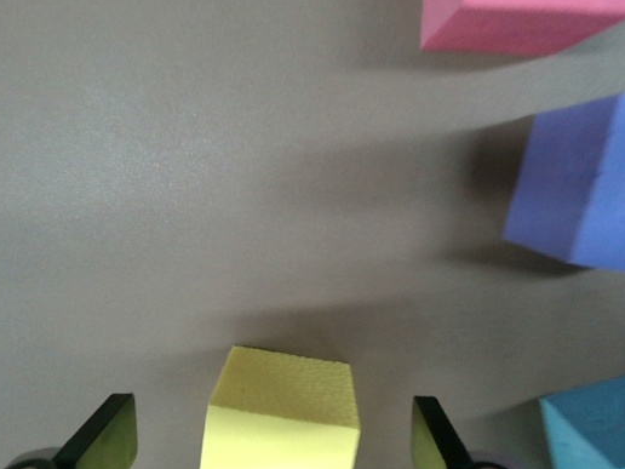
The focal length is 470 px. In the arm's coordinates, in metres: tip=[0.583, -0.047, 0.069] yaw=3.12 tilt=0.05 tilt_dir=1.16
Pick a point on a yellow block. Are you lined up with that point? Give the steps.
Yellow block: at (281, 422)
Spot straight below the gripper: (279, 382)
Offset right in the image ~ 0.002 m
Offset up in the image ~ -0.007 m
Image right, in the arm's axes = (cos(yaw), sin(yaw)) = (cos(3.12), sin(3.12)) = (-1.000, 0.022)
Image up, in the arm's axes = (-sin(yaw), cos(yaw)) = (-0.022, -1.000)
Move = offset right * image right + offset up * image up = 0.002 * (-1.000, 0.022) + (-0.007) * (-0.022, -1.000) = (-0.002, 0.007) m
Goal = tip + move = (0.583, -0.047) + (-0.002, 0.007) = (0.581, -0.040) m
Length of the move = sqrt((-0.002)**2 + 0.007**2) = 0.007 m
Lined up (within 0.02 m)? 0.007 < 0.02, so yes
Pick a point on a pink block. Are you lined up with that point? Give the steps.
Pink block: at (526, 3)
Spot straight below the gripper: (279, 382)
Offset right in the image ~ 0.086 m
Offset up in the image ~ 0.141 m
Image right, in the arm's axes = (cos(yaw), sin(yaw)) = (cos(3.12), sin(3.12)) = (-1.000, 0.022)
Image up, in the arm's axes = (-sin(yaw), cos(yaw)) = (-0.022, -1.000)
Move = offset right * image right + offset up * image up = 0.086 * (-1.000, 0.022) + 0.141 * (-0.022, -1.000) = (-0.089, -0.139) m
Goal = tip + move = (0.583, -0.047) + (-0.089, -0.139) = (0.494, -0.186) m
Length of the move = sqrt((-0.089)**2 + (-0.139)**2) = 0.165 m
Lined up (within 0.02 m)? 0.165 >= 0.02, so no
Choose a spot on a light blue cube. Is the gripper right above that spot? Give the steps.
Light blue cube: at (598, 202)
Spot straight below the gripper: (279, 382)
Offset right in the image ~ 0.114 m
Offset up in the image ~ 0.074 m
Image right, in the arm's axes = (cos(yaw), sin(yaw)) = (cos(3.12), sin(3.12)) = (-1.000, 0.022)
Image up, in the arm's axes = (-sin(yaw), cos(yaw)) = (-0.022, -1.000)
Move = offset right * image right + offset up * image up = 0.114 * (-1.000, 0.022) + 0.074 * (-0.022, -1.000) = (-0.116, -0.071) m
Goal = tip + move = (0.583, -0.047) + (-0.116, -0.071) = (0.467, -0.118) m
Length of the move = sqrt((-0.116)**2 + (-0.071)**2) = 0.136 m
Lined up (within 0.02 m)? 0.136 >= 0.02, so no
